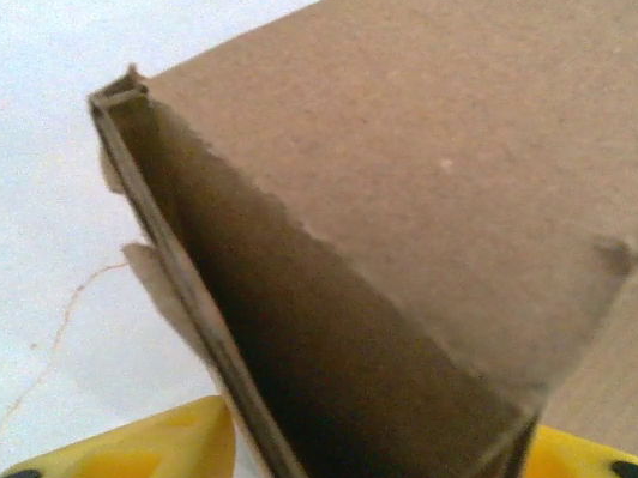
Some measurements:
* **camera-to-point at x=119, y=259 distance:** 21 centimeters
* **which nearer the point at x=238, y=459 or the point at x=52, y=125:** the point at x=238, y=459
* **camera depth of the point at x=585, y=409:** 20 centimeters
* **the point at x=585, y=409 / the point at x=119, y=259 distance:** 21 centimeters
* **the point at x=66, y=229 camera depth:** 21 centimeters
